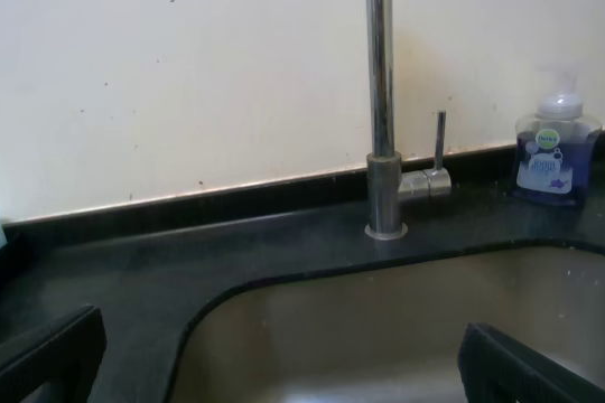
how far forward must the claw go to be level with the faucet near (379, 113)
Around 0.276 meters forward.
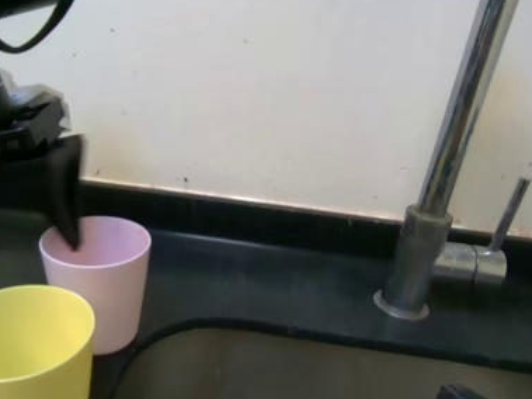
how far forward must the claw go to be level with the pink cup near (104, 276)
Around 0.149 meters forward.
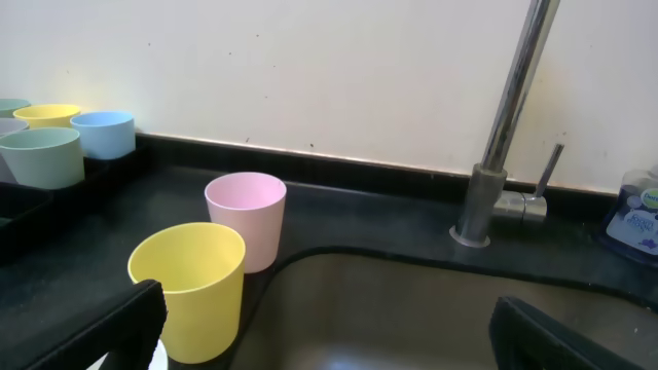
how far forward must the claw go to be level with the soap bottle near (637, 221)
Around 0.233 meters forward.
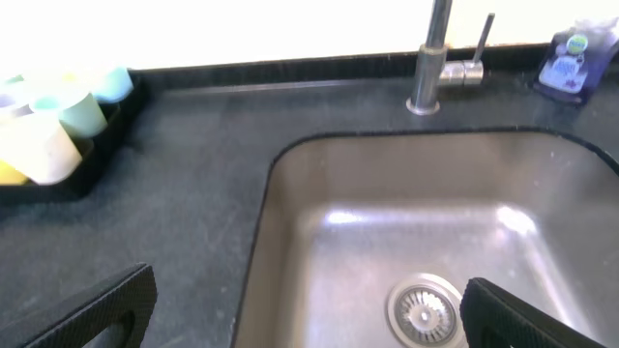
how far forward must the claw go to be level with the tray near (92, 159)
Around 0.268 meters forward.
